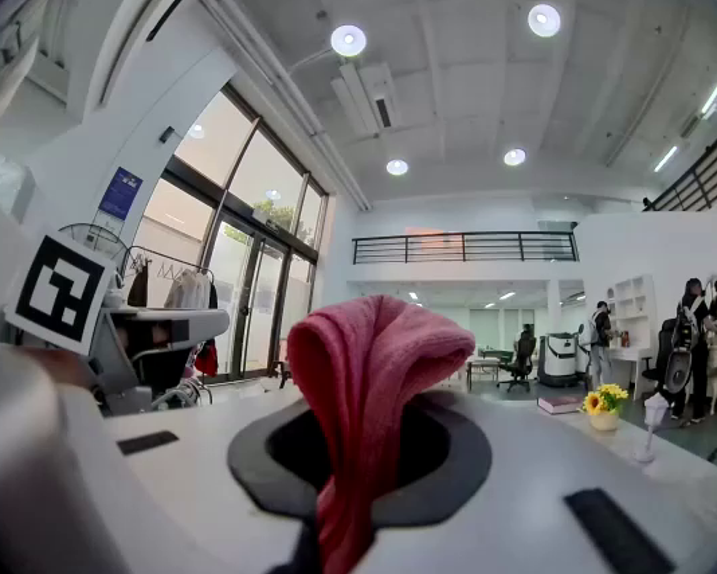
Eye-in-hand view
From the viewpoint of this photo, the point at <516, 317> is 5.0 m away.
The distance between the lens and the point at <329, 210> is 4.9 m.
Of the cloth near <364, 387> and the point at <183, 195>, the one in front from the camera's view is the cloth near <364, 387>.
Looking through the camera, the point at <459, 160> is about 4.5 m away.
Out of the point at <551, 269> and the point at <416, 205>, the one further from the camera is the point at <416, 205>.
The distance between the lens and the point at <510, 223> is 4.2 m.
